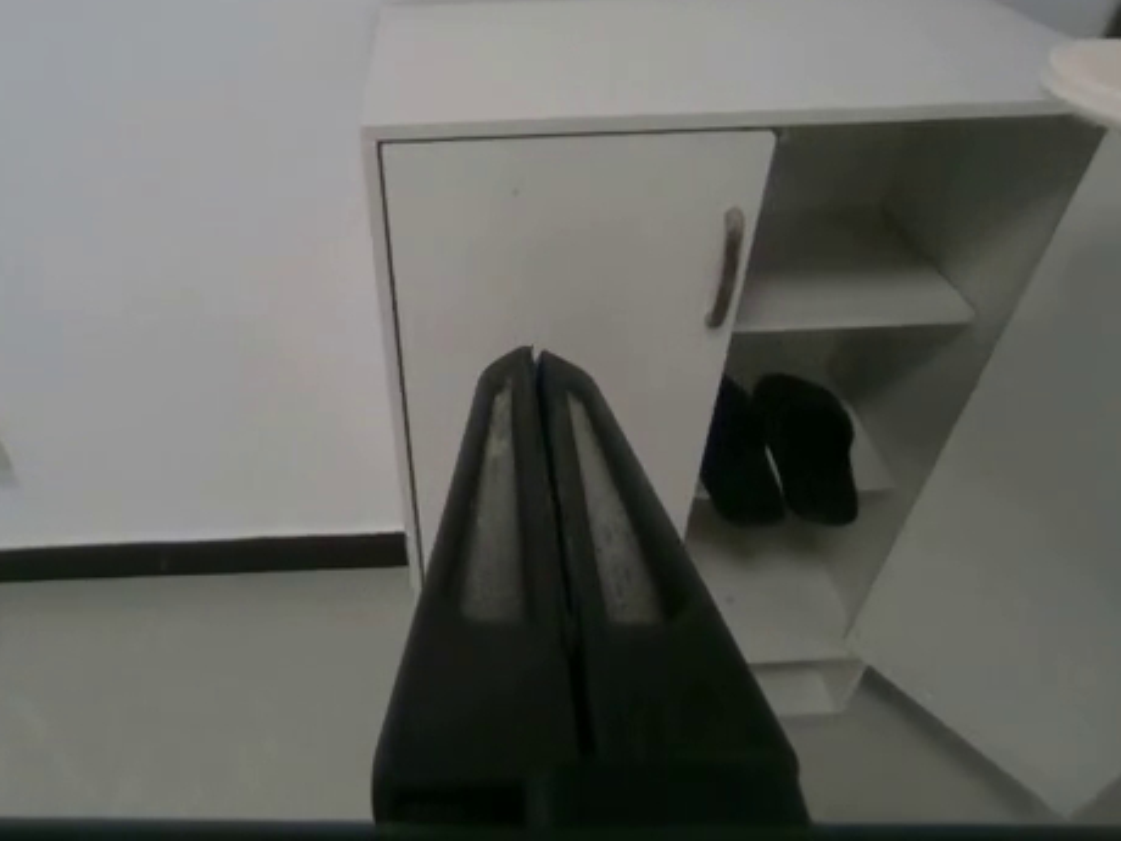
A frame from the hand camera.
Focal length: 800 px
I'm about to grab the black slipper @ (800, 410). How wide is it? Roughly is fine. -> about 10 centimeters
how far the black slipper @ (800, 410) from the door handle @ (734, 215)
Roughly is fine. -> about 46 centimeters
